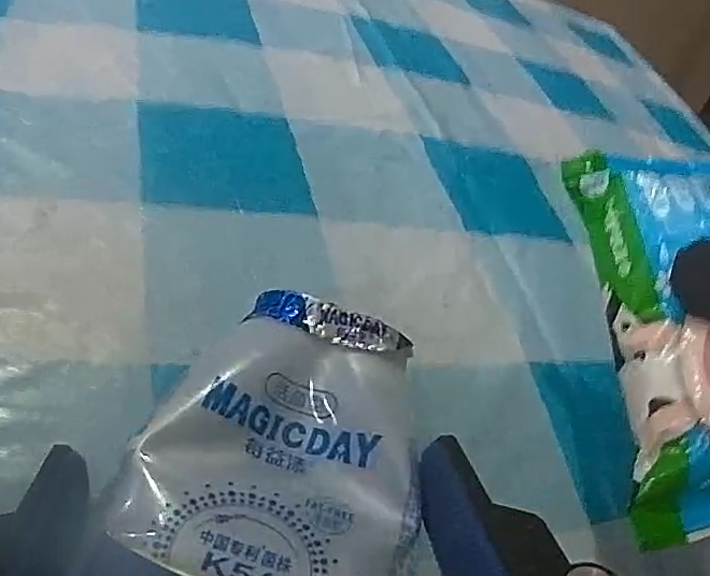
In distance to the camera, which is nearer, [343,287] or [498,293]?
[343,287]

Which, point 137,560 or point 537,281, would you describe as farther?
point 537,281

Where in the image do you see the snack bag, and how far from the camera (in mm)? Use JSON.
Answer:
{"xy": [694, 360], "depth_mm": 142}

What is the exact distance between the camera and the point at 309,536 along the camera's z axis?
10.5cm

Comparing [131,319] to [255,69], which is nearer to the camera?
[131,319]

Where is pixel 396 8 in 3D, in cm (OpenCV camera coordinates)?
(2.9, -16.7, 37.1)

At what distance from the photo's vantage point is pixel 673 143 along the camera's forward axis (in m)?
0.400

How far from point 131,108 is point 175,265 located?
7.6 centimetres

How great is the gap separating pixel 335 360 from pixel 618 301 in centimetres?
8.1

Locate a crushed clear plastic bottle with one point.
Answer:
(252,552)

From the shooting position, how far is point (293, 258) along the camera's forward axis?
0.195 metres

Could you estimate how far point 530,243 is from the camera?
249mm

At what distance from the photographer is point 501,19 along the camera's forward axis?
1.419 ft

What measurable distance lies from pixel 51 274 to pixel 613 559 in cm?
17.2

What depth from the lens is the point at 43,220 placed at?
16.9cm

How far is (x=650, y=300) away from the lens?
15.4cm

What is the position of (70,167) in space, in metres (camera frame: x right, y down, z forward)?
(-0.086, -0.038, 0.187)

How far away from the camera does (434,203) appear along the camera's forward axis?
24.2cm

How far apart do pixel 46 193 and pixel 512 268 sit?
158 millimetres
